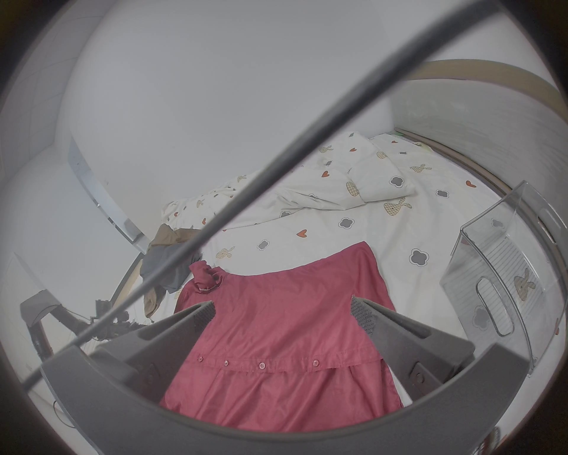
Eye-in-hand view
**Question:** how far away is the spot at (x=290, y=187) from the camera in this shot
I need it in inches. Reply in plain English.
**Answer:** The estimated depth of the spot at (x=290, y=187) from the camera is 22.9 inches.

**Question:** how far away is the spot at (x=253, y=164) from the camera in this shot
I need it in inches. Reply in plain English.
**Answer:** The estimated depth of the spot at (x=253, y=164) from the camera is 40.1 inches.

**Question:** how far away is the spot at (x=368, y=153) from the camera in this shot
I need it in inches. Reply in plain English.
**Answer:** The estimated depth of the spot at (x=368, y=153) from the camera is 21.3 inches.

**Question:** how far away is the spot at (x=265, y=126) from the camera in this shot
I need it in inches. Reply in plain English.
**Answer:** The estimated depth of the spot at (x=265, y=126) from the camera is 33.8 inches.

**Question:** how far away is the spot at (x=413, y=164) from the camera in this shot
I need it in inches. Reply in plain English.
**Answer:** The estimated depth of the spot at (x=413, y=164) from the camera is 19.4 inches.

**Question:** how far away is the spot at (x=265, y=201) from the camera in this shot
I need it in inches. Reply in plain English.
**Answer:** The estimated depth of the spot at (x=265, y=201) from the camera is 24.4 inches.

